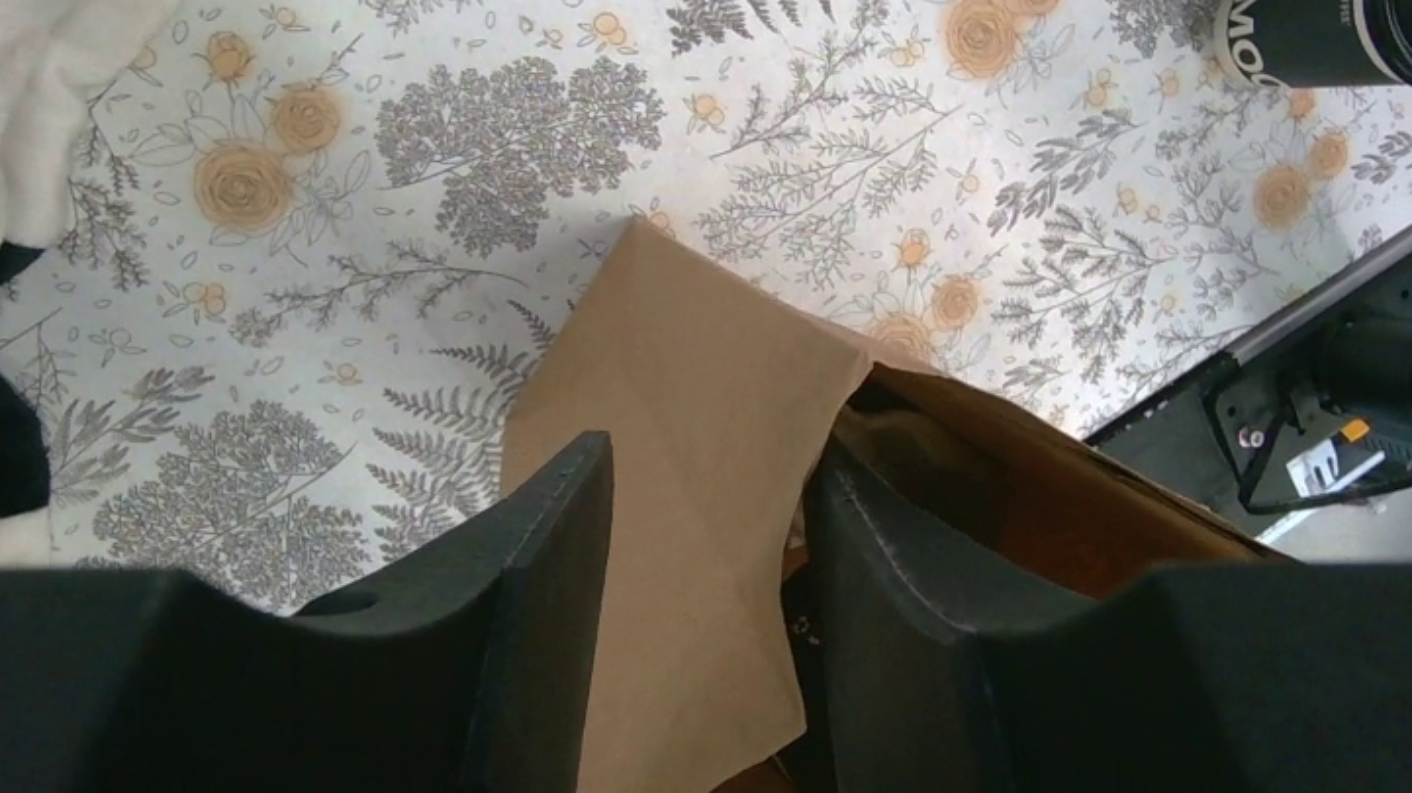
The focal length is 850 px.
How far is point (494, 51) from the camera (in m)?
0.39
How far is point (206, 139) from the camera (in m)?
0.36
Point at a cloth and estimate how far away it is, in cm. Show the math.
Location: (839, 57)
Opposite edges: (73, 231), (1397, 231)
Size in the image = 1397 - 73 = 1324 px
Physical size: about 72.2 cm
Distance = focal length * physical size / size in the image = 850 * 72.2 / 1324 = 46.4 cm
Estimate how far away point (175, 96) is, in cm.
35.9
